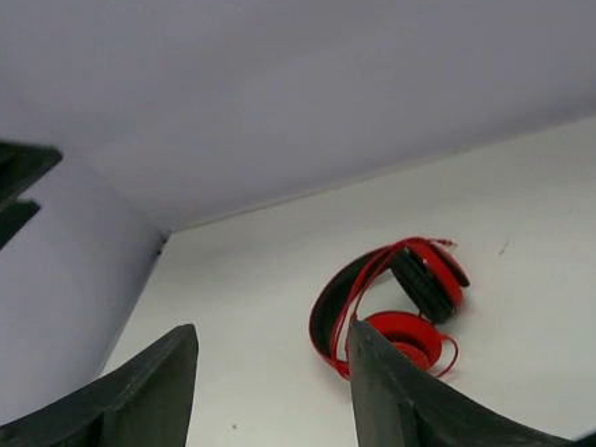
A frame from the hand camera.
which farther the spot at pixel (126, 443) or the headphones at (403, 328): The headphones at (403, 328).
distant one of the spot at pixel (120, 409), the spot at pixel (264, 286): The spot at pixel (264, 286).
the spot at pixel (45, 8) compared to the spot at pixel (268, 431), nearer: The spot at pixel (268, 431).
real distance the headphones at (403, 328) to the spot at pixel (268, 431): 0.209 metres.
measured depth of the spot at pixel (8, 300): 0.843 metres.
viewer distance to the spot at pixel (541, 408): 0.445 metres.
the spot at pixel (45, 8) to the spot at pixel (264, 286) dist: 0.495 metres.
